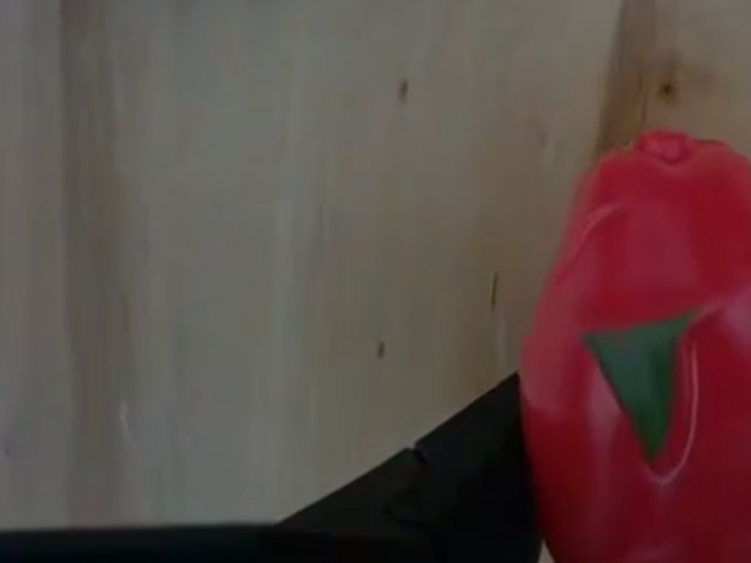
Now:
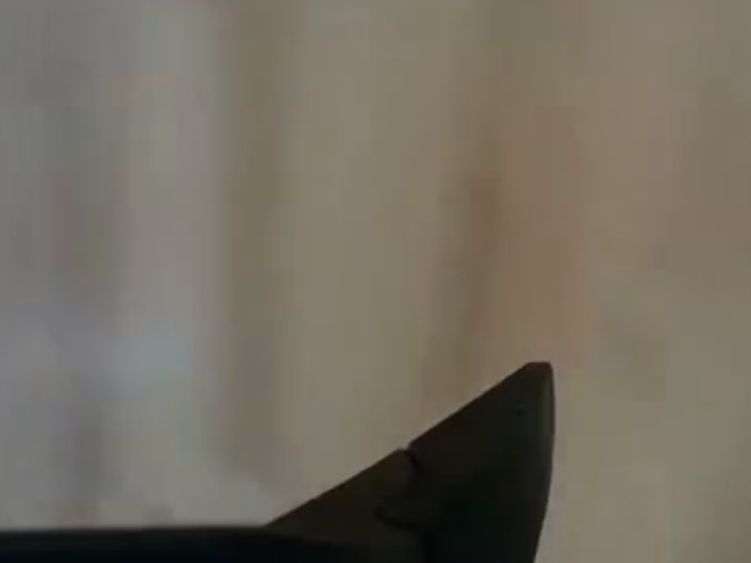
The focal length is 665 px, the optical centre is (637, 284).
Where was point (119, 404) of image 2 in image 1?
out of view
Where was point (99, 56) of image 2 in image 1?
out of view
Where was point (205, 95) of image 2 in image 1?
out of view
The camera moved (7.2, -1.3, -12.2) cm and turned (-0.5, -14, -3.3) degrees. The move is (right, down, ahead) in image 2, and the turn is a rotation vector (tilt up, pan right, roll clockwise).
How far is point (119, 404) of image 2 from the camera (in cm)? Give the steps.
Match in image 1: out of view, so can't triangulate
Depth by eye ≈ 26.1 cm
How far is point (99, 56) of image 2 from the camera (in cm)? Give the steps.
Match in image 1: out of view, so can't triangulate
Depth by eye ≈ 23.1 cm
